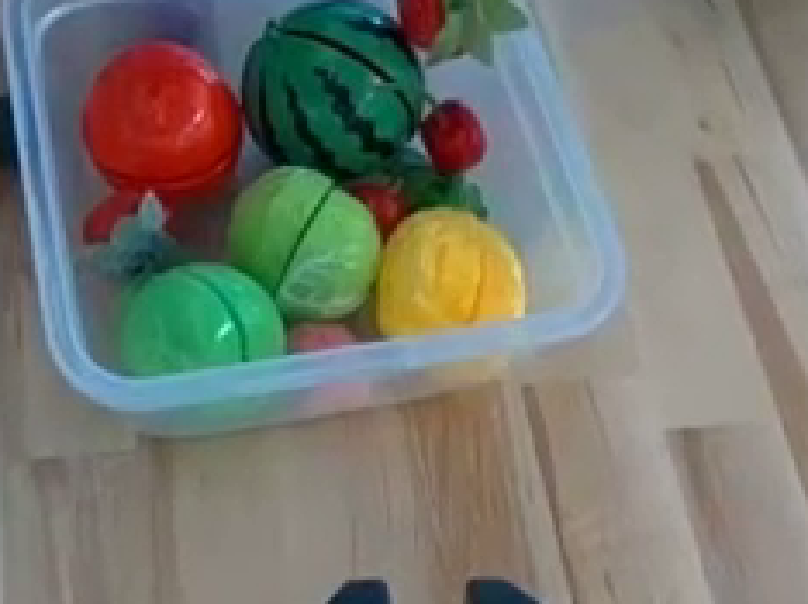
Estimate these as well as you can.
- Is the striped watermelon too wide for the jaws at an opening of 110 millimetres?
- No.
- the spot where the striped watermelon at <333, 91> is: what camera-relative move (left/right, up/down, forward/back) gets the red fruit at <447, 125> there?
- Left by 41 millimetres, up by 6 millimetres, back by 21 millimetres.
